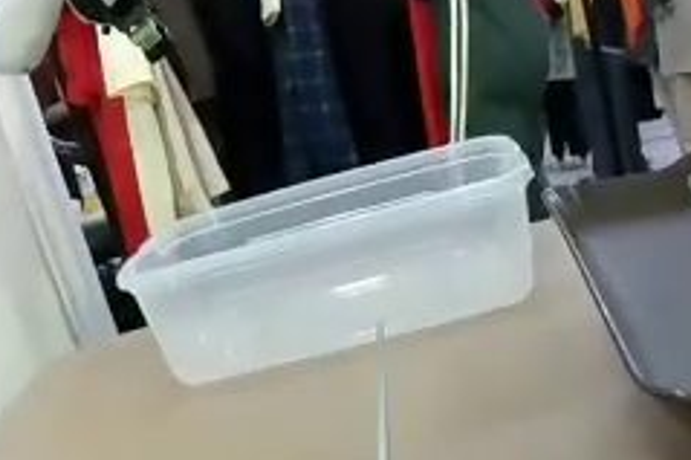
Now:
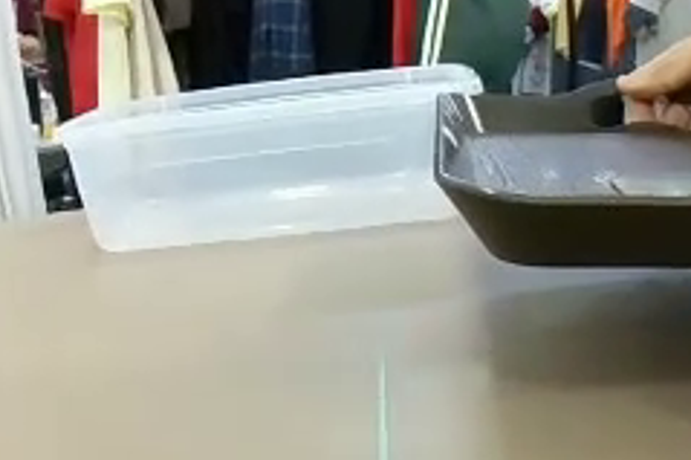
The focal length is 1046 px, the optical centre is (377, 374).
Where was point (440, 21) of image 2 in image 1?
[464, 52]
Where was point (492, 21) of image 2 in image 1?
[514, 41]
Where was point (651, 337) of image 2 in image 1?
out of view
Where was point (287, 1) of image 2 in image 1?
[308, 55]
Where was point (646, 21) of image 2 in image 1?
out of view
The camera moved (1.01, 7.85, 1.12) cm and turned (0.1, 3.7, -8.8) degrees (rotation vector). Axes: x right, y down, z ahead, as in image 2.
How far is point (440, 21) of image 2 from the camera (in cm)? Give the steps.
Same point in image 1: (464, 52)
Lens distortion: too large to triangulate
Depth ≈ 181.5 cm
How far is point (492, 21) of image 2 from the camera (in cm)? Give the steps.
Same point in image 1: (514, 41)
Lens distortion: too large to triangulate
Depth ≈ 188.2 cm
